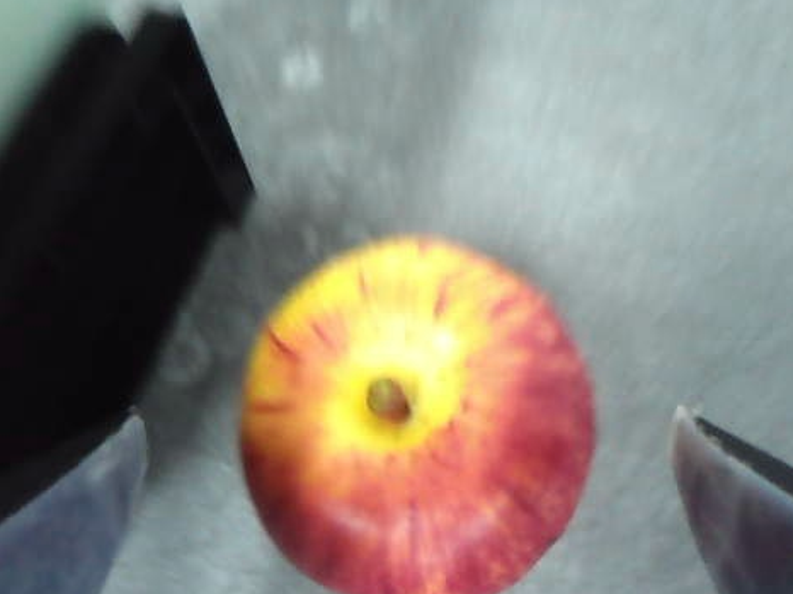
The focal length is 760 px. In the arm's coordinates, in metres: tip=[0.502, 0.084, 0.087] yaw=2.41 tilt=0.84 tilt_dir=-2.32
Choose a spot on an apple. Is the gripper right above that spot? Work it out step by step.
Apple: pixel (419, 419)
Spot straight below the gripper: (417, 433)
Offset right in the picture ≈ 0.000 m
Offset up in the picture ≈ 0.003 m
Picture right, in the arm's axes = (cos(yaw), sin(yaw)) = (cos(2.41), sin(2.41)) = (-0.744, 0.668)
Picture up, in the arm's axes = (-sin(yaw), cos(yaw)) = (-0.668, -0.744)
Move = offset right × picture right + offset up × picture up = 0.000 × (-0.744, 0.668) + 0.003 × (-0.668, -0.744) = (-0.002, -0.002) m
Target = tip + move = (0.502, 0.084) + (-0.002, -0.002) = (0.500, 0.082) m
Distance to move = √((-0.002)² + (-0.002)²) = 0.003 m
Lined up (within 0.02 m)? 0.003 < 0.02, so yes
